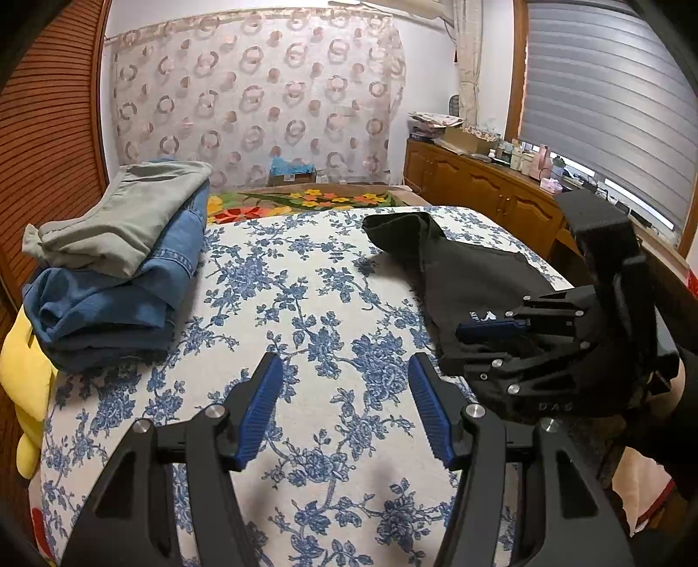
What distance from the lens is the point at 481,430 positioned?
6.2 centimetres

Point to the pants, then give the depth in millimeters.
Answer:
(458, 271), 255 millimeters

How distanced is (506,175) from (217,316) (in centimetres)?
157.6

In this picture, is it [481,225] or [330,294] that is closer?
[330,294]

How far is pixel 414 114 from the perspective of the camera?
180.6 centimetres

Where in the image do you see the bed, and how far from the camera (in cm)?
[305,305], 25.0 cm

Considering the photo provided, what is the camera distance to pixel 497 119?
1.494 meters

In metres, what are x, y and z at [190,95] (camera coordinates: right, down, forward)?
(-1.096, -1.355, 1.261)

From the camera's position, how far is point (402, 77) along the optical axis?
1635mm

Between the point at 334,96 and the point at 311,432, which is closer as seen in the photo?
the point at 311,432

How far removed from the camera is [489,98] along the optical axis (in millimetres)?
1466

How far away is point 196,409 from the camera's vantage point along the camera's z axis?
155mm

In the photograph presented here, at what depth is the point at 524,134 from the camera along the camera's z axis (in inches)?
54.83

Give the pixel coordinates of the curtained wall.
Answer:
[258, 96]

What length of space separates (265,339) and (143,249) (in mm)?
124

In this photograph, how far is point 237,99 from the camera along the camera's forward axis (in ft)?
4.685

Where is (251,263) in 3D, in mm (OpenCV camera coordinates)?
(-111, -30, 296)

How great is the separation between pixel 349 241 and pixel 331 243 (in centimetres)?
2.4

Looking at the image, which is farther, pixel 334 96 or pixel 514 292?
pixel 334 96

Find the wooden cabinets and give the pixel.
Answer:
(484,183)

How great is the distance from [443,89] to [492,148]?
0.869 m
